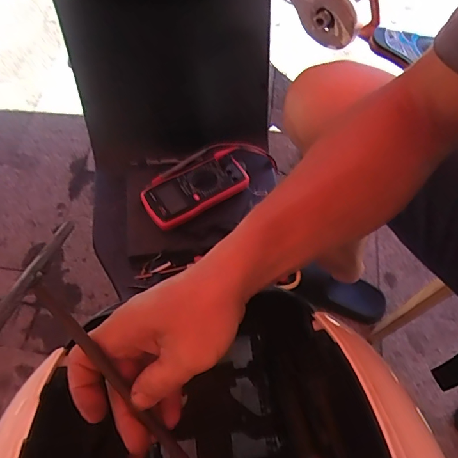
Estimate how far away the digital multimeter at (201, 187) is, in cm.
73.6
